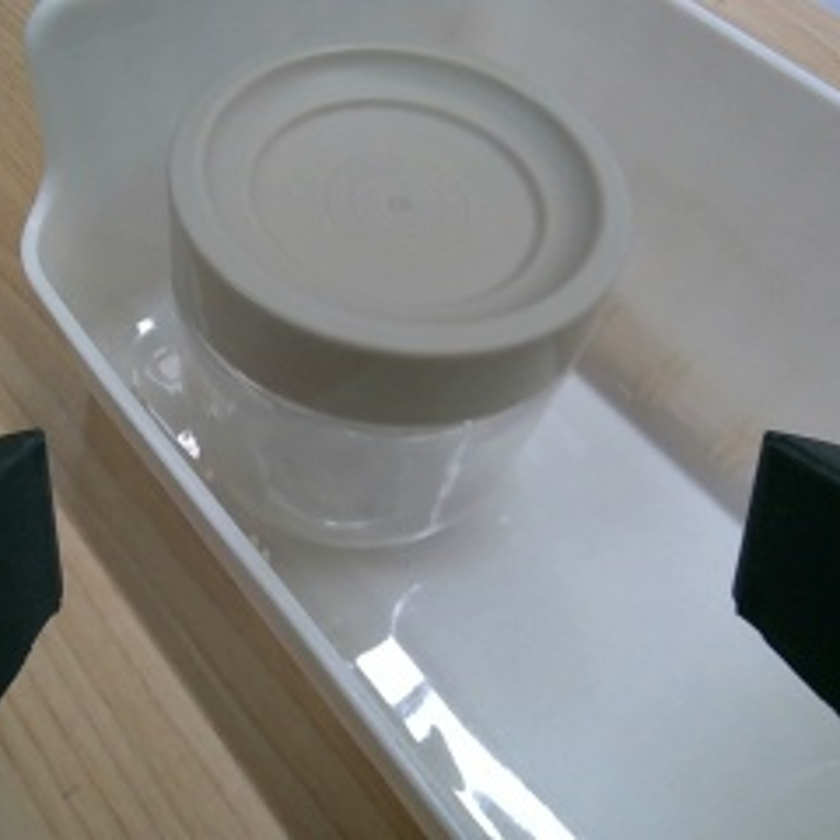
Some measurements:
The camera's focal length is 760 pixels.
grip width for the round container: 2.6 in
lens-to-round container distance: 5.2 in
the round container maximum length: 4.1 in
